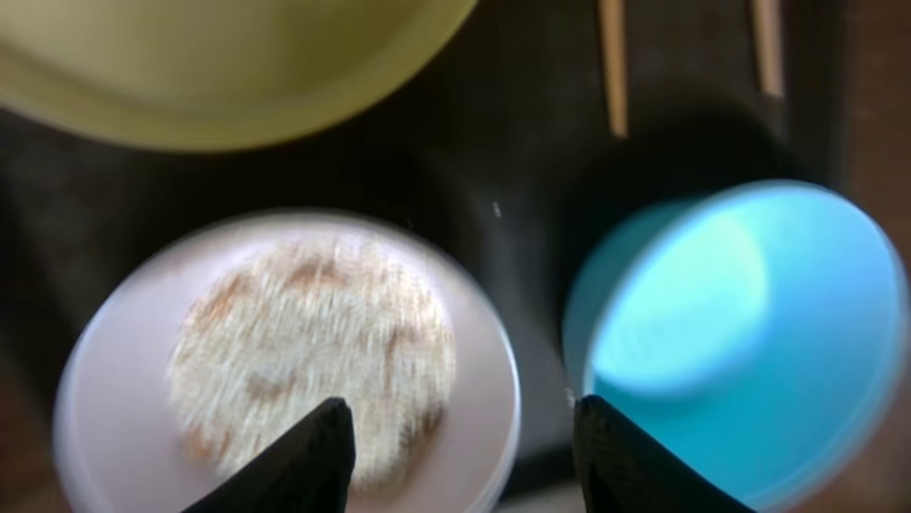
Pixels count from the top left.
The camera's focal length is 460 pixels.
- Suppose the left side of the image were blacked out. Would the part of the light blue bowl @ (x=740, y=328) be hidden?
- No
- A hand reaching in from which edge of the photo is more likely to knock the light blue bowl @ (x=740, y=328), right or left?
- Right
